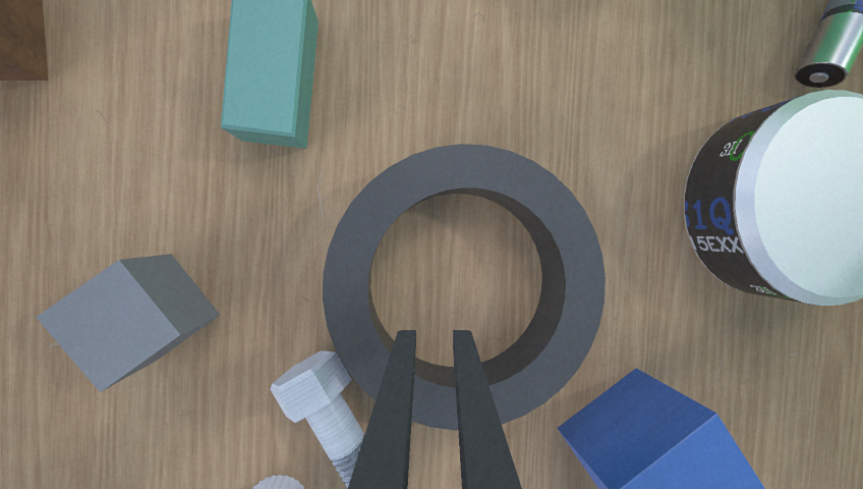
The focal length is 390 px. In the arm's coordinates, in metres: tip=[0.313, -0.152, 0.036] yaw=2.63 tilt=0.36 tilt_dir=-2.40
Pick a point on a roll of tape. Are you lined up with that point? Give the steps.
Roll of tape: at (560, 296)
Going straight down, the gripper lands at: (421, 306)
Offset right in the image: about 0.054 m
Offset up in the image: about 0.006 m
Image right, in the arm's axes = (cos(yaw), sin(yaw)) = (cos(2.63), sin(2.63)) = (-0.872, 0.490)
Image up, in the arm's axes = (-sin(yaw), cos(yaw)) = (-0.490, -0.872)
Move = offset right * image right + offset up * image up = 0.054 * (-0.872, 0.490) + 0.006 * (-0.490, -0.872) = (-0.050, 0.021) m
Goal = tip + move = (0.313, -0.152) + (-0.050, 0.021) = (0.263, -0.131) m
Distance to move = sqrt((-0.050)^2 + 0.021^2) = 0.054 m
Lined up (within 0.02 m)? 0.054 >= 0.02, so no
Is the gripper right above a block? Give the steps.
Block: at (270, 71)
Going straight down, the gripper lands at: (421, 306)
Offset right in the image: about -0.056 m
Offset up in the image: about 0.089 m
Image right, in the arm's axes = (cos(yaw), sin(yaw)) = (cos(2.63), sin(2.63)) = (-0.872, 0.490)
Image up, in the arm's axes = (-sin(yaw), cos(yaw)) = (-0.490, -0.872)
Move = offset right * image right + offset up * image up = -0.056 * (-0.872, 0.490) + 0.089 * (-0.490, -0.872) = (0.005, -0.105) m
Goal = tip + move = (0.313, -0.152) + (0.005, -0.105) = (0.318, -0.257) m
Distance to move = sqrt(0.005^2 + (-0.105)^2) = 0.105 m
Lined up (within 0.02 m)? 0.105 >= 0.02, so no
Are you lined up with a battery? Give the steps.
Battery: at (832, 46)
Going straight down, the gripper lands at: (421, 306)
Offset right in the image: about 0.177 m
Offset up in the image: about 0.111 m
Image right, in the arm's axes = (cos(yaw), sin(yaw)) = (cos(2.63), sin(2.63)) = (-0.872, 0.490)
Image up, in the arm's axes = (-sin(yaw), cos(yaw)) = (-0.490, -0.872)
Move = offset right * image right + offset up * image up = 0.177 * (-0.872, 0.490) + 0.111 * (-0.490, -0.872) = (-0.209, -0.010) m
Goal = tip + move = (0.313, -0.152) + (-0.209, -0.010) = (0.104, -0.162) m
Distance to move = sqrt((-0.209)^2 + (-0.010)^2) = 0.209 m
Lined up (within 0.02 m)? 0.209 >= 0.02, so no
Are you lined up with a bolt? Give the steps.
Bolt: at (323, 406)
Going straight down, the gripper lands at: (421, 306)
Offset right in the image: about -0.039 m
Offset up in the image: about -0.031 m
Image right, in the arm's axes = (cos(yaw), sin(yaw)) = (cos(2.63), sin(2.63)) = (-0.872, 0.490)
Image up, in the arm's axes = (-sin(yaw), cos(yaw)) = (-0.490, -0.872)
Move = offset right * image right + offset up * image up = -0.039 * (-0.872, 0.490) + (-0.031) * (-0.490, -0.872) = (0.049, 0.008) m
Goal = tip + move = (0.313, -0.152) + (0.049, 0.008) = (0.362, -0.144) m
Distance to move = sqrt(0.049^2 + 0.008^2) = 0.050 m
Lined up (within 0.02 m)? 0.050 >= 0.02, so no
